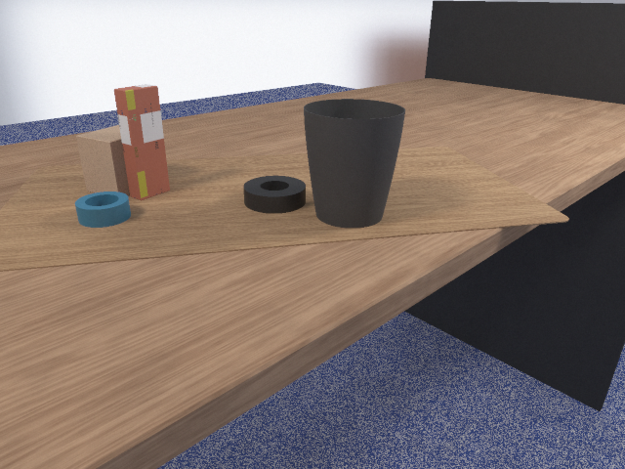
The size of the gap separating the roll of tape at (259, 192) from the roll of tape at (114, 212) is 11.9 centimetres.
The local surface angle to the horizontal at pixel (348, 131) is 87 degrees.
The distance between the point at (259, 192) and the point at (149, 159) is 13.0 centimetres.
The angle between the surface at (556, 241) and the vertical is 0 degrees.
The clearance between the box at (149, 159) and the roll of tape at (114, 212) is 2.6 centimetres.
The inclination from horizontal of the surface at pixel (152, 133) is 90 degrees.
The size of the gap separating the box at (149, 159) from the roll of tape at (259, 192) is 9.4 centimetres.
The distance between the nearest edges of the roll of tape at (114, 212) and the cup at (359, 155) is 18.7 centimetres.
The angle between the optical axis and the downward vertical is 65 degrees.
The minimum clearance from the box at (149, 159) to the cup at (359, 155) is 16.7 centimetres.
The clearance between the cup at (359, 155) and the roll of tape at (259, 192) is 1.5 centimetres.
